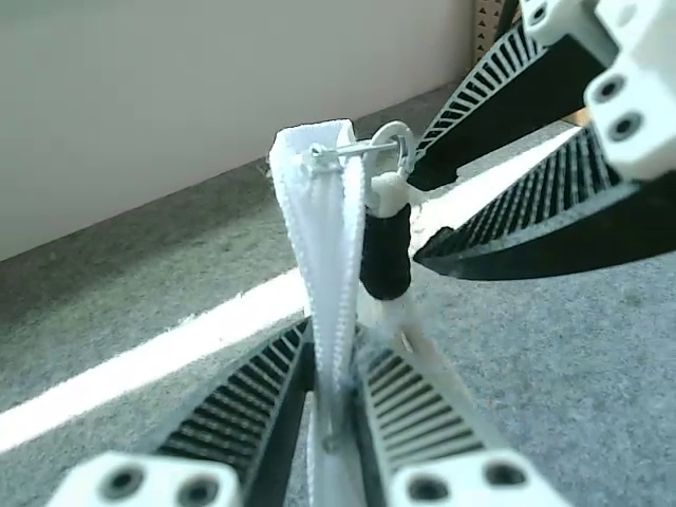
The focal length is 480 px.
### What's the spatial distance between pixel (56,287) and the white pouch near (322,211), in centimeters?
41.5 centimeters.

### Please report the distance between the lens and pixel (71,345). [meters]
0.390 meters.

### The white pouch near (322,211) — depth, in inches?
5.0 inches.

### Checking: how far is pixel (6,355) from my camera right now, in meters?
0.390 meters.

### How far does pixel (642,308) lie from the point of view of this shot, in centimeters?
34.6 centimeters.

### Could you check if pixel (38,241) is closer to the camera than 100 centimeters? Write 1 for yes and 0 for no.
1

